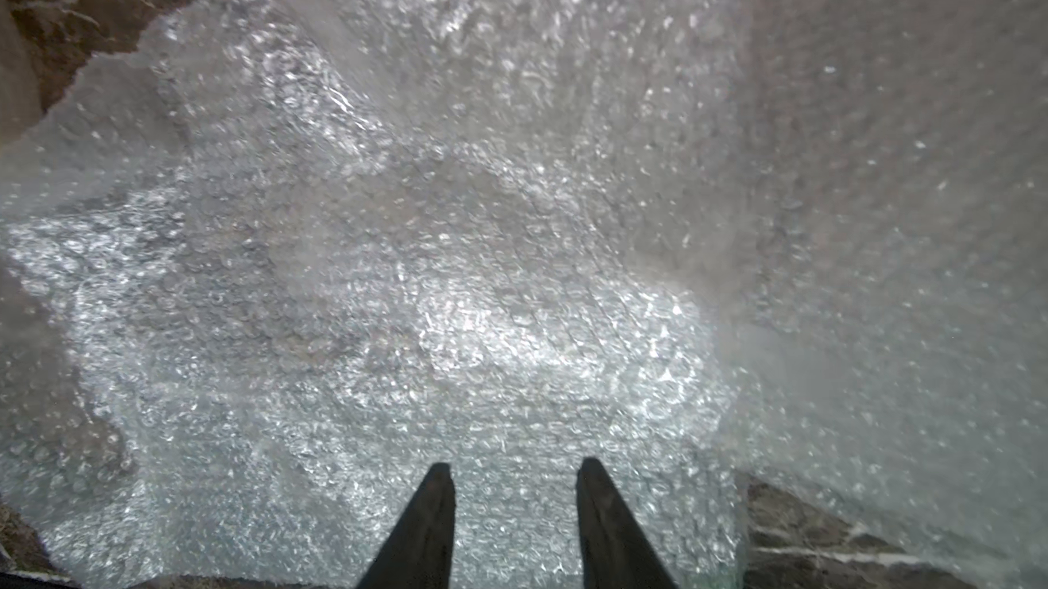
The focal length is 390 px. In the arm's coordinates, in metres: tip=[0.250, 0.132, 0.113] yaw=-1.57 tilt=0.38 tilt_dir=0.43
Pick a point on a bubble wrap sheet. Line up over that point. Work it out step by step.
Bubble wrap sheet: pixel (331, 248)
Spot straight below the gripper: (548, 350)
Offset right in the picture ≈ -0.113 m
Offset up in the picture ≈ 0.043 m
Picture right, in the arm's axes = (cos(yaw), sin(yaw)) = (cos(-1.57), sin(-1.57)) = (0.001, -1.000)
Picture up, in the arm's axes = (-sin(yaw), cos(yaw)) = (1.000, 0.001)
Move = offset right * picture right + offset up * picture up = -0.113 * (0.001, -1.000) + 0.043 * (1.000, 0.001) = (0.043, 0.113) m
Goal = tip + move = (0.250, 0.132) + (0.043, 0.113) = (0.293, 0.245) m
Length of the move = sqrt(0.043^2 + 0.113^2) = 0.121 m
Lined up already (within 0.02 m)? 0.121 >= 0.02, so no
